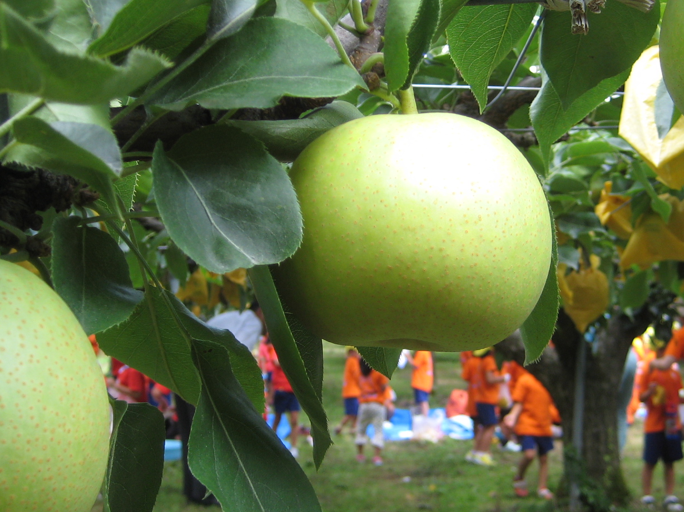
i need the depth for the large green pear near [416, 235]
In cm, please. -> I'd say 38.3 cm.
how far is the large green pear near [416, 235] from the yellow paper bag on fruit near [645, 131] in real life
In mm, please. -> I'd say 351 mm.
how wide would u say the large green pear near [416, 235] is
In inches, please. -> 3.6 in wide.
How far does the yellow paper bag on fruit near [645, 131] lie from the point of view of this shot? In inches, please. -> About 27.1 in.
